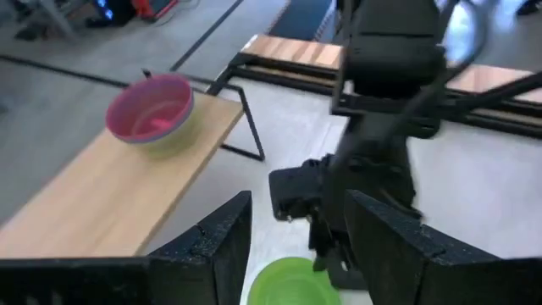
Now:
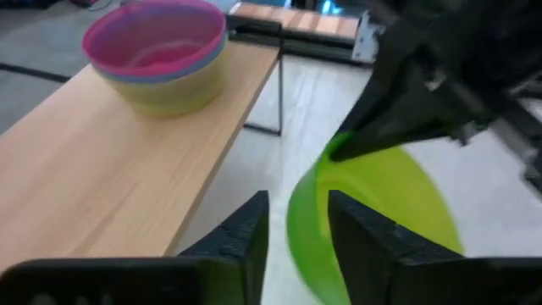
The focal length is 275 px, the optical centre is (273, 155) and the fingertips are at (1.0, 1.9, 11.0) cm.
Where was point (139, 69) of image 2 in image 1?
[137, 135]
